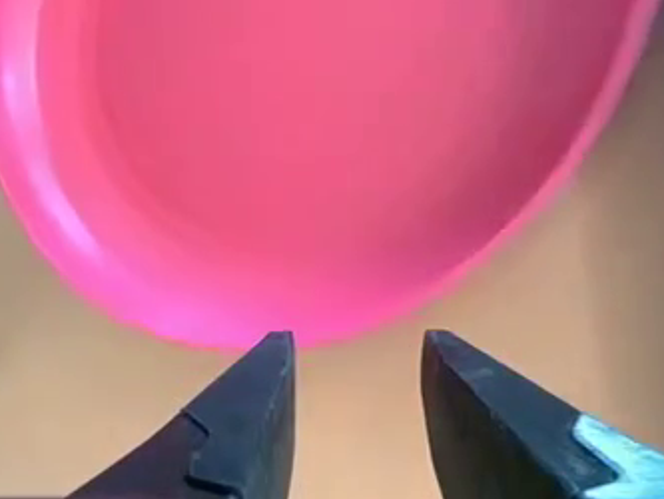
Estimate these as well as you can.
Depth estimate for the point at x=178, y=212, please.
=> It's about 246 millimeters away.
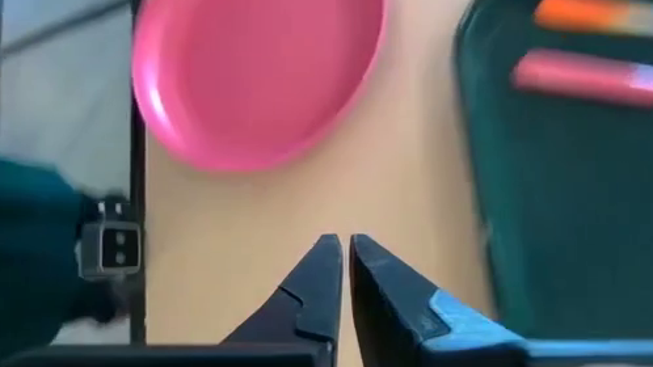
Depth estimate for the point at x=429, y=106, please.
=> It's about 347 millimeters away.
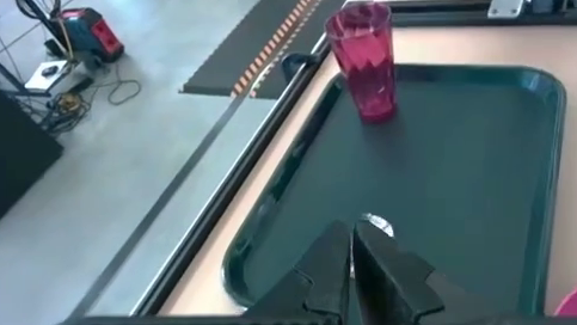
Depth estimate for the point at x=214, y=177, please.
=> It's about 1921 millimeters away.
